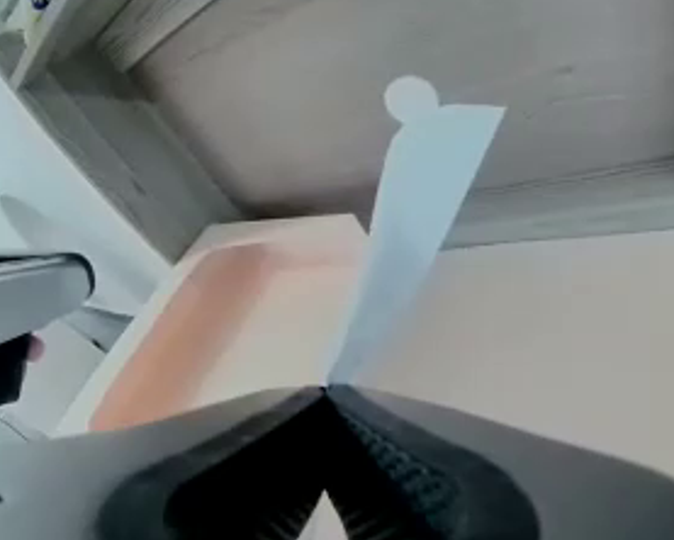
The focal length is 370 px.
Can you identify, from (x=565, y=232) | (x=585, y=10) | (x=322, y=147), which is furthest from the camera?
(x=322, y=147)

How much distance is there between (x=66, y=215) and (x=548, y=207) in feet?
3.556

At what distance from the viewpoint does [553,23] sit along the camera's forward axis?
20.5 cm

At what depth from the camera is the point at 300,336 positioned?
1.173 feet

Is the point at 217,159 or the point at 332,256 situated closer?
the point at 332,256

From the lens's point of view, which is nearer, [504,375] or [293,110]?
[504,375]

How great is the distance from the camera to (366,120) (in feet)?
1.091

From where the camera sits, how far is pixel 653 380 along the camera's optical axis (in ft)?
0.578

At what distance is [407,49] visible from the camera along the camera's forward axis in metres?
0.262

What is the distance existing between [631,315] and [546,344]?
0.060 m

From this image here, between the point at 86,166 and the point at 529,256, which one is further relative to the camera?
the point at 86,166

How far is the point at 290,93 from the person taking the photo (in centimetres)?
33.4

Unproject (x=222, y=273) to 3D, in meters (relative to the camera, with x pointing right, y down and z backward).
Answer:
(-0.132, 0.006, -0.416)

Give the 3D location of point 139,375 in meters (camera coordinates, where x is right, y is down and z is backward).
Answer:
(-0.199, 0.113, -0.351)

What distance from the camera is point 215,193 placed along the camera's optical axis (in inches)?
19.26

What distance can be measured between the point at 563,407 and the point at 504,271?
11.8cm

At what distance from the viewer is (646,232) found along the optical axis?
0.761 feet

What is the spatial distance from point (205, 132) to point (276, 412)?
1.339 ft

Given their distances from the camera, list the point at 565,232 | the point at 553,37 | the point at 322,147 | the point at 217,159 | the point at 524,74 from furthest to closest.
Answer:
1. the point at 217,159
2. the point at 322,147
3. the point at 565,232
4. the point at 524,74
5. the point at 553,37

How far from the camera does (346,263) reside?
15.07 inches

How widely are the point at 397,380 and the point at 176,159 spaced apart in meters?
0.376

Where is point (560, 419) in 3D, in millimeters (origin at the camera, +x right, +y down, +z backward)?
(131, 92, -197)

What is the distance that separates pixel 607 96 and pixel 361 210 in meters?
0.282
